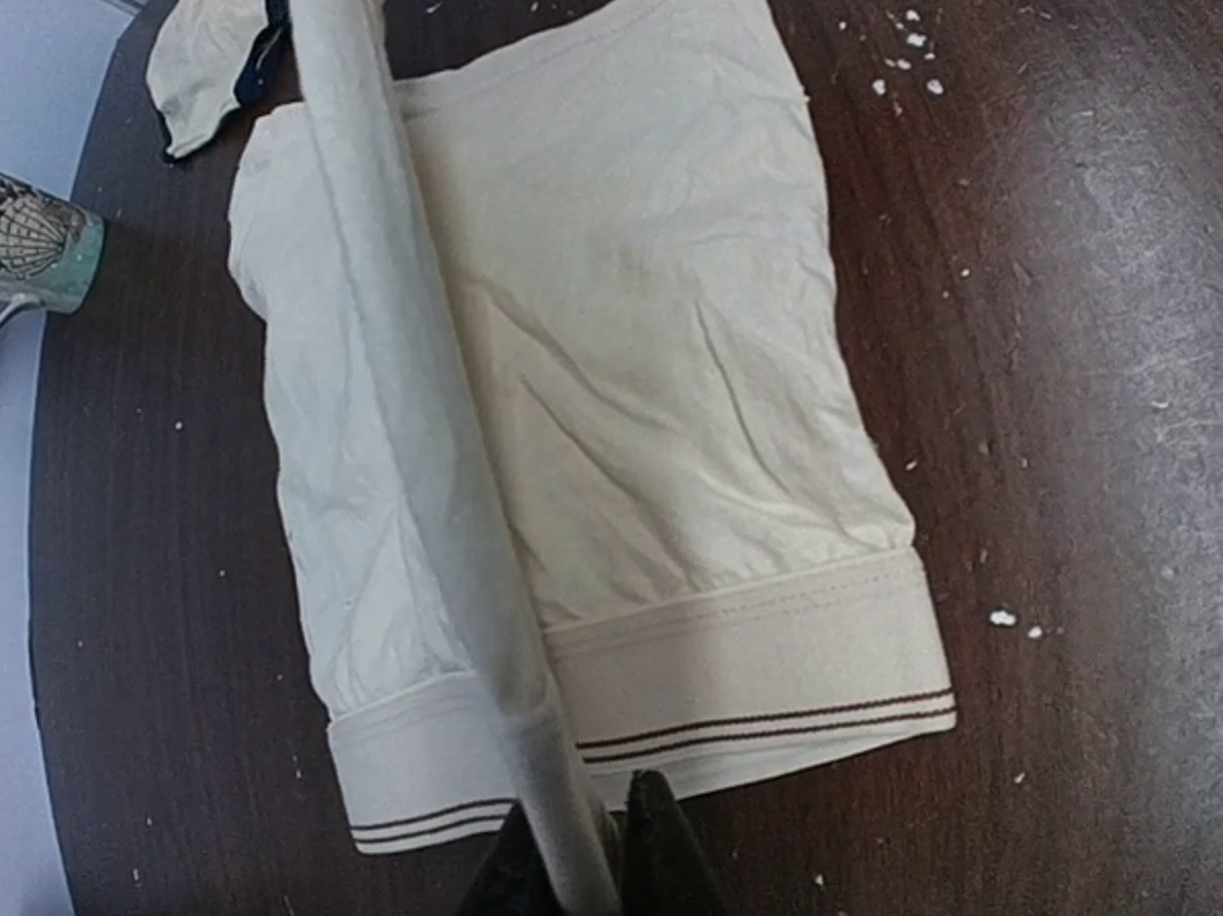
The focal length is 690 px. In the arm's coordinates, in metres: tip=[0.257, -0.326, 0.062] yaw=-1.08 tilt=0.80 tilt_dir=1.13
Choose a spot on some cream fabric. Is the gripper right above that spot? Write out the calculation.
Cream fabric: pixel (620, 174)
Spot straight below the gripper: (715, 739)
Error right in the picture: about -0.020 m
Error up in the picture: about 0.133 m
Picture right, in the arm's axes = (cos(yaw), sin(yaw)) = (cos(-1.08), sin(-1.08)) = (0.471, -0.882)
Picture up, in the arm's axes = (-sin(yaw), cos(yaw)) = (0.882, 0.471)
Move = error right * picture right + error up * picture up = -0.020 * (0.471, -0.882) + 0.133 * (0.882, 0.471) = (0.108, 0.080) m
Target = tip + move = (0.257, -0.326) + (0.108, 0.080) = (0.365, -0.246) m
Length of the move = sqrt(0.108^2 + 0.080^2) = 0.134 m
Lined up (within 0.02 m)? 0.134 >= 0.02, so no
